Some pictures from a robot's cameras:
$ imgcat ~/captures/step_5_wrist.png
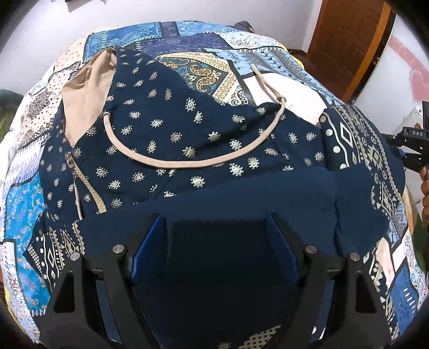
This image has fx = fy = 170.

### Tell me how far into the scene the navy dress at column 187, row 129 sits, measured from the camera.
13.6 cm

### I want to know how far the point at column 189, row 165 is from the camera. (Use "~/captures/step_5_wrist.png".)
13.4 cm

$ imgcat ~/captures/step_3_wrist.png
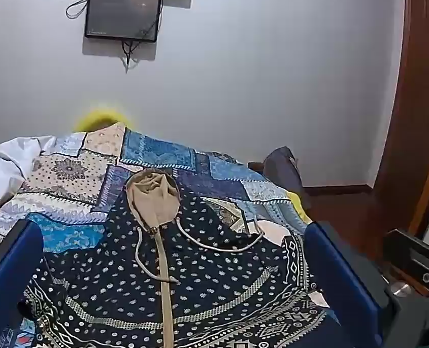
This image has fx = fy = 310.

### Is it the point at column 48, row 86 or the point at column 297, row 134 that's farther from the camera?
The point at column 297, row 134

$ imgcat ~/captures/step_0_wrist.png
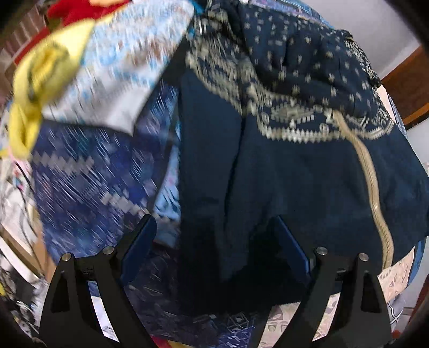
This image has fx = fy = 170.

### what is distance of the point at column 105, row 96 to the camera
9.4 cm

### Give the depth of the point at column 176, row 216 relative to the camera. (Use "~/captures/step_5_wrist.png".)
11.5 cm

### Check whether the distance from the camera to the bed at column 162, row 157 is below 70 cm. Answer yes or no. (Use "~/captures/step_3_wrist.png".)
No

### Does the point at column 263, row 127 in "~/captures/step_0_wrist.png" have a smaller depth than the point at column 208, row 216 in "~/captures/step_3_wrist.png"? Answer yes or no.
Yes

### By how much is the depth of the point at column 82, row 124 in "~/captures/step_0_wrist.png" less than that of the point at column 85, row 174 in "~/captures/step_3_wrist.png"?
76.7 cm

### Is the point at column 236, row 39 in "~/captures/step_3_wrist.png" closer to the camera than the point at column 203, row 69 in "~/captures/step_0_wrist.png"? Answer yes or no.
No

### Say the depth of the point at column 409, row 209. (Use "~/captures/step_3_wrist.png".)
197.7 cm

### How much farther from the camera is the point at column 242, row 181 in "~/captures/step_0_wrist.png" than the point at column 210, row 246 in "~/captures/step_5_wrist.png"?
2.1 cm

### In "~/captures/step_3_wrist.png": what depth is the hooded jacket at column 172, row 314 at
44.1 cm

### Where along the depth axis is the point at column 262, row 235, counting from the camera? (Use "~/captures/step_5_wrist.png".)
10.9 cm

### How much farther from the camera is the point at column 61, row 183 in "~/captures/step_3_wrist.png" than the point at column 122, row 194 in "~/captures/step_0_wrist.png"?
67.2 cm

